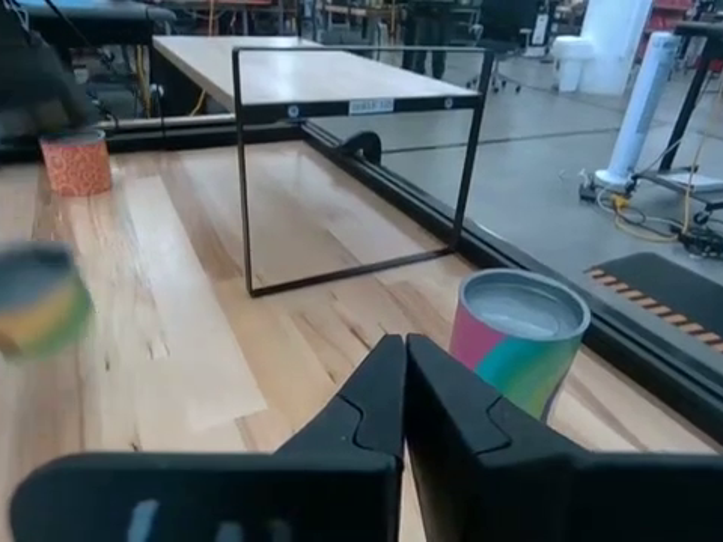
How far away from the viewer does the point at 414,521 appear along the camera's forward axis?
0.230 metres

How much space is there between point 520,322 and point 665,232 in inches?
105.97

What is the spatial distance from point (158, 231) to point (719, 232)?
2831 mm

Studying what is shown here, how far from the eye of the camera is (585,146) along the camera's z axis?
3.770 m

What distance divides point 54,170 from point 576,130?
159.45 inches

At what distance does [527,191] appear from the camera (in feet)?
9.565

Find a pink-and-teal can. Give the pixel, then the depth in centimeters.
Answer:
(518, 339), 22.2 centimeters

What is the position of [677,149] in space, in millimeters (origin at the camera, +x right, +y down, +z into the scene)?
(2039, -784, 3156)

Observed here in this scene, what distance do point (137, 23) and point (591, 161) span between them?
10.669 ft

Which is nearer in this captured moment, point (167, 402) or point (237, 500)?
point (237, 500)

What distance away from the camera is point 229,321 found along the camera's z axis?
35.5cm

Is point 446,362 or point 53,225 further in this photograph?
point 53,225

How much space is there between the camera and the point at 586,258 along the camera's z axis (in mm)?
2214

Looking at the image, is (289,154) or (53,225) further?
(289,154)

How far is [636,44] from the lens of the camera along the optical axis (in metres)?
3.474

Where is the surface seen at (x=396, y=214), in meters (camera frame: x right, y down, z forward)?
(0.039, -0.062, 0.537)

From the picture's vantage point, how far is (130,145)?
66.6 cm

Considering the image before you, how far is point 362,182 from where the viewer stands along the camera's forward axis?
61.5 centimetres
